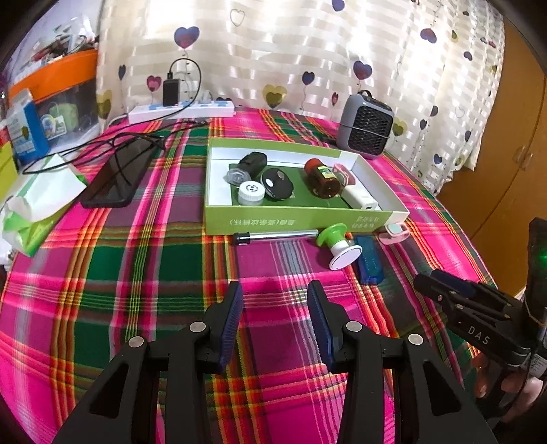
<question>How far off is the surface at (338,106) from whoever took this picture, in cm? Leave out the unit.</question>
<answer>55.7</answer>
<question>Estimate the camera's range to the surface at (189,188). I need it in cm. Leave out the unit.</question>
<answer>22.8</answer>
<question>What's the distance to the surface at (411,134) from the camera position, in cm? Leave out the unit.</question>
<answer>62.8</answer>
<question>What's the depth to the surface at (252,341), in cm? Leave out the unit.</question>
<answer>13.2</answer>
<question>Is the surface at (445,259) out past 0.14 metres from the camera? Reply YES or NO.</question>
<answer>YES</answer>
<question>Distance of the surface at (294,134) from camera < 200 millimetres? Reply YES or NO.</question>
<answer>NO</answer>
